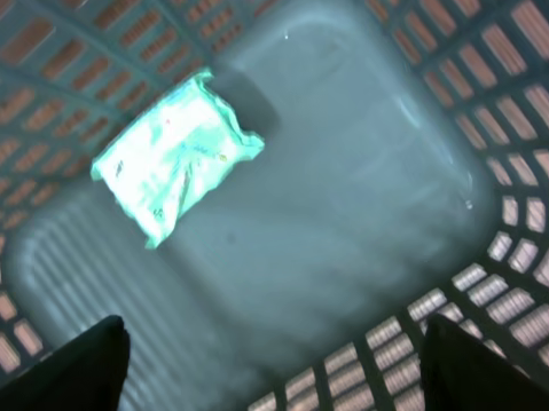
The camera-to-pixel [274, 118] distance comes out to 0.282 metres.
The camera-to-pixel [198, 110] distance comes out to 0.253 metres.
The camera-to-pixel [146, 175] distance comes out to 0.265 metres.
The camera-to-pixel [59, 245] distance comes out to 0.305 metres.
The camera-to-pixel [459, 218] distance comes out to 0.278 metres.
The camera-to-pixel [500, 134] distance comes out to 0.223 metres.
